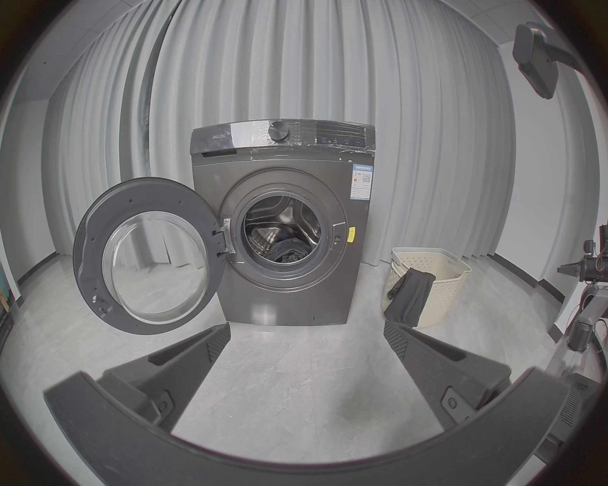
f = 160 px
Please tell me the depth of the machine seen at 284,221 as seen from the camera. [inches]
It's roughly 32.6 inches from the lens.
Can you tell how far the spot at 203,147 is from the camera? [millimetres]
416 millimetres or so.
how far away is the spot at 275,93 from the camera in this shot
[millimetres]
Depth: 784 millimetres.
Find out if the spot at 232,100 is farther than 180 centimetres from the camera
no
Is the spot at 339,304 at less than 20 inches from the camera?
no
